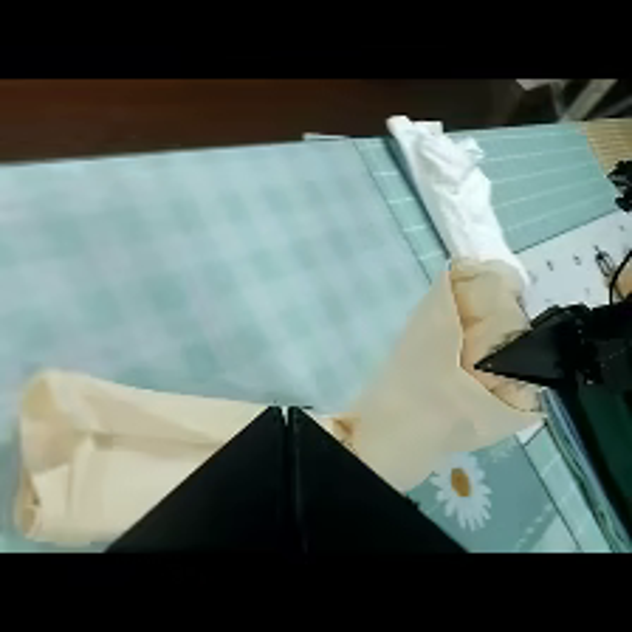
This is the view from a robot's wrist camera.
Point <26, 472> further away than point <283, 275>? Write 1 for yes and 0 for no. 0
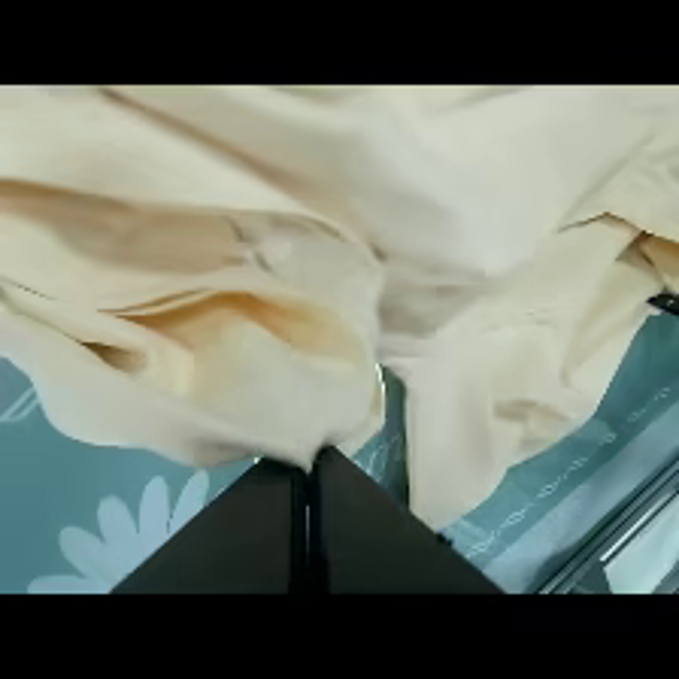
Point <653, 522> further away than point <74, 516>? Write 1 for yes and 0 for no. 1
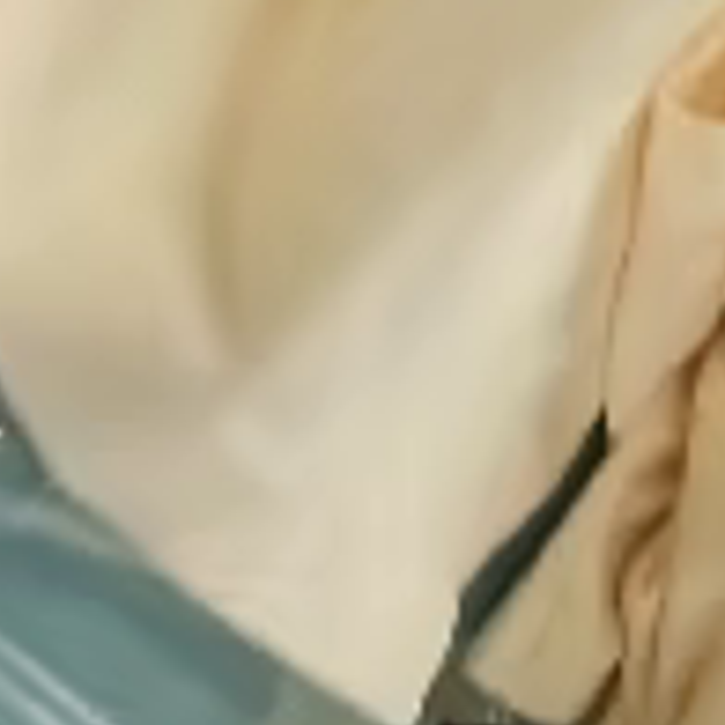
Point <506, 654> further away than point <85, 62>? Write 1 for yes and 0 for no. 1
